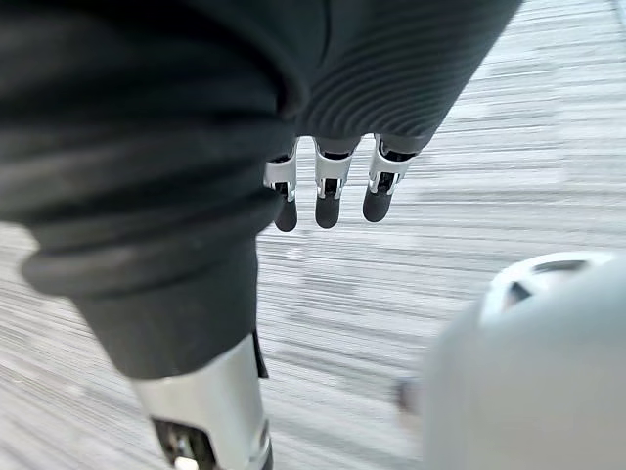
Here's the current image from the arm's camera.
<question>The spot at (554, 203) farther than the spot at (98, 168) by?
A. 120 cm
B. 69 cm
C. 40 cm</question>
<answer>C</answer>
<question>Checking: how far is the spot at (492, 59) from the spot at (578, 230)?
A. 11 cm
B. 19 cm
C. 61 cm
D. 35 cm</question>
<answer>D</answer>
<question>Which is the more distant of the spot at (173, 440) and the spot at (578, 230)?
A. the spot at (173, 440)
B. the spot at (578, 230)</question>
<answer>B</answer>
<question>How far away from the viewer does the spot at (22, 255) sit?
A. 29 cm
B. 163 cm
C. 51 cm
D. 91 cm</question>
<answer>D</answer>
